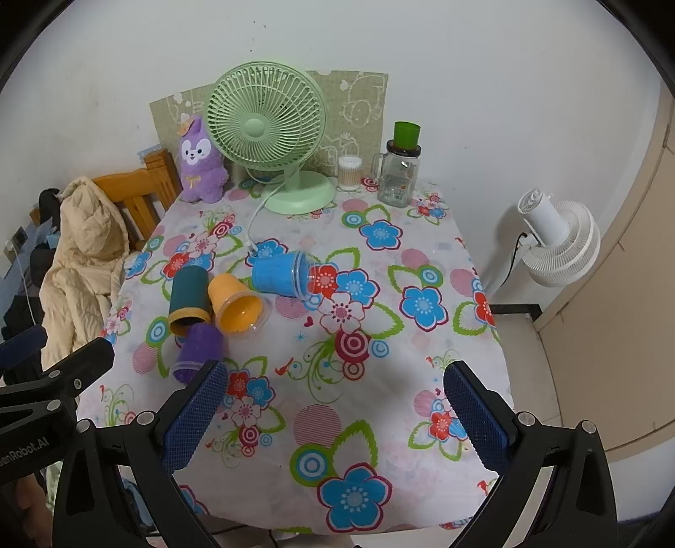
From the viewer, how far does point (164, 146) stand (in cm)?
52.5

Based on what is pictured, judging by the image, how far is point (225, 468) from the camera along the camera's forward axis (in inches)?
9.61

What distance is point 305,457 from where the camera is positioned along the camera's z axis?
262mm

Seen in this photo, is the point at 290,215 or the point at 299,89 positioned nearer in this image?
the point at 299,89

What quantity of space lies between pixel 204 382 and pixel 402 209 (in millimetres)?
549

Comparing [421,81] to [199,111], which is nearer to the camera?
[421,81]

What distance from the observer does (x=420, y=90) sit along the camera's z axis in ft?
1.47

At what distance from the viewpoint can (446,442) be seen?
267mm

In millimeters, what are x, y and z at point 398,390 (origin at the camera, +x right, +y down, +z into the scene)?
(82, 134, 315)

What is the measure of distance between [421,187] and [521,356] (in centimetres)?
107.1

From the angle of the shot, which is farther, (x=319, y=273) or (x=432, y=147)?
(x=432, y=147)

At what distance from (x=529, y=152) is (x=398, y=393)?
2.456 ft

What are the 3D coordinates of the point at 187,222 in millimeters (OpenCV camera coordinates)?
(-349, -155, 530)

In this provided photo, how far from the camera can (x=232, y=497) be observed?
0.22 metres

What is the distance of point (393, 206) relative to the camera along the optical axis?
0.56m

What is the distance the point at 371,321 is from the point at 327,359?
8.7 cm

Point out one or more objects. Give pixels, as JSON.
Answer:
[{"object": "white fan", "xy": [557, 236]}]

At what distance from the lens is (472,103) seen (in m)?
0.45
